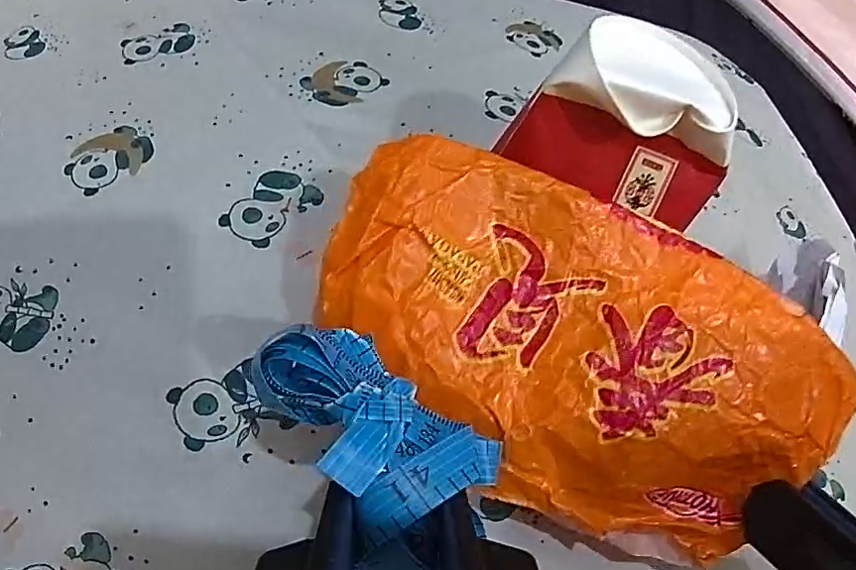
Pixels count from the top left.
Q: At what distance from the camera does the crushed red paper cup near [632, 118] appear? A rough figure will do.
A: Maybe 15cm.
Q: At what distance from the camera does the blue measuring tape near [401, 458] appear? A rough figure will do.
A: Maybe 12cm.
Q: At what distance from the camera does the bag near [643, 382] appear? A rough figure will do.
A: Maybe 14cm.
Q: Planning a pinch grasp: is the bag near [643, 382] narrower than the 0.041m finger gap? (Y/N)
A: N
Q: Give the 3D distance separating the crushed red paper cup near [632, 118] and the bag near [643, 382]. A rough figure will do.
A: Around 7cm.
